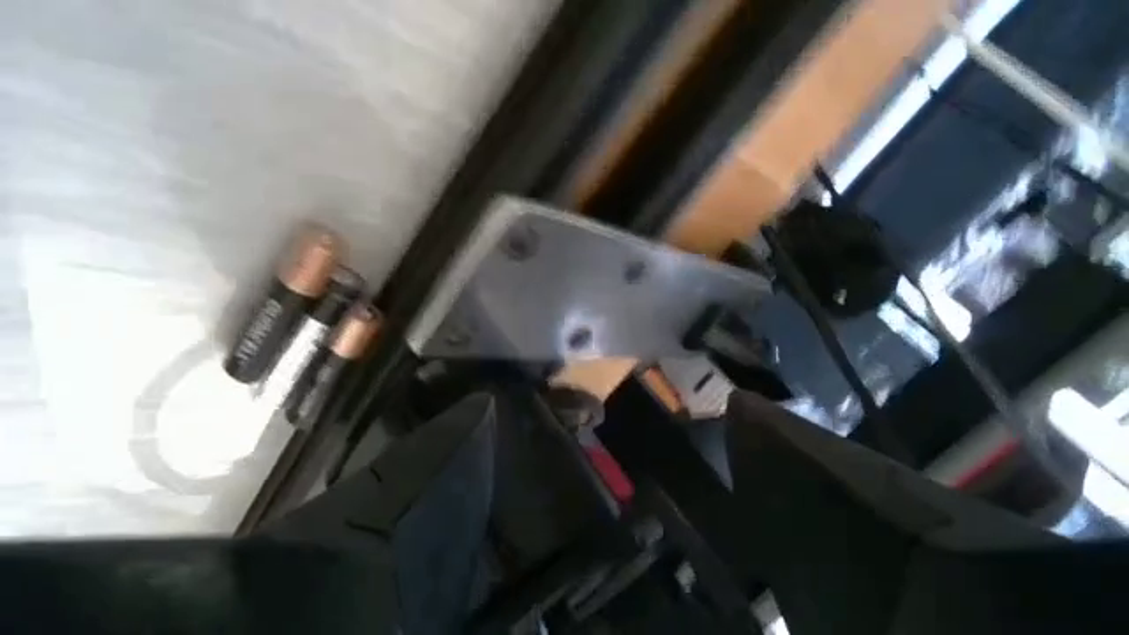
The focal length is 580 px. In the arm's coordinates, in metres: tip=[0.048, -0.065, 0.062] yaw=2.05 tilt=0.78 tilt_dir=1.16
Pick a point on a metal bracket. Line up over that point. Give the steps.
Metal bracket: pixel (583, 320)
Where the gripper would land: (436, 174)
Gap right in the picture: about 0.033 m
Gap up in the picture: about -0.062 m
Picture right, in the arm's axes = (cos(yaw), sin(yaw)) = (cos(2.05), sin(2.05)) = (-0.461, 0.887)
Picture up, in the arm's axes = (-sin(yaw), cos(yaw)) = (-0.887, -0.461)
Move = gap right * picture right + gap up * picture up = 0.033 * (-0.461, 0.887) + (-0.062) * (-0.887, -0.461) = (0.040, 0.058) m
New position = tip + move = (0.048, -0.065) + (0.040, 0.058) = (0.088, -0.007) m
Distance to move = sqrt(0.040^2 + 0.058^2) = 0.070 m
Lined up before the move (within 0.02 m)? 0.070 >= 0.02, so no
